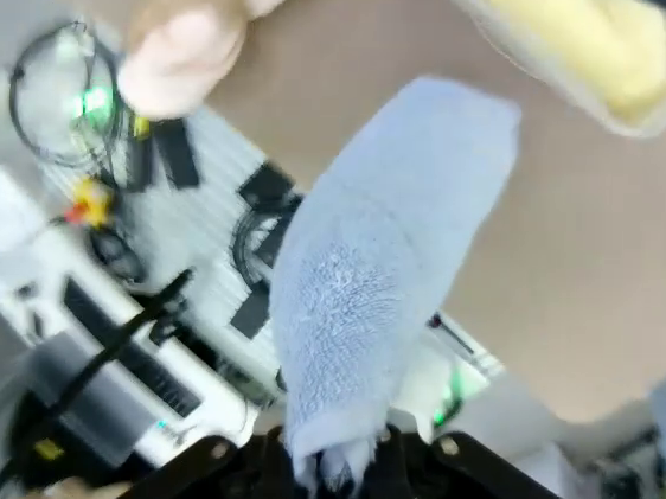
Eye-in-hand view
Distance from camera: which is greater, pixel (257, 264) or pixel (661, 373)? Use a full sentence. Of the pair pixel (257, 264) and pixel (661, 373), the one farther out is pixel (257, 264).
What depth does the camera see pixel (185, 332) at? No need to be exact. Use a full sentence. The image puts pixel (185, 332) at a depth of 896 millimeters.
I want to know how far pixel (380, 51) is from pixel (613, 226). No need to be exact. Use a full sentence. Between pixel (380, 51) and pixel (613, 226), the distance is 314 millimeters.
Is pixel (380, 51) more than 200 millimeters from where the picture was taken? Yes
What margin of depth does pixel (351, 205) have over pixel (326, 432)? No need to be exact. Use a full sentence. The front-to-back separation from pixel (326, 432) back to pixel (351, 205) is 54 millimeters.
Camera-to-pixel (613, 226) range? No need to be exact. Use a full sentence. From where the picture was taken, pixel (613, 226) is about 406 millimeters away.
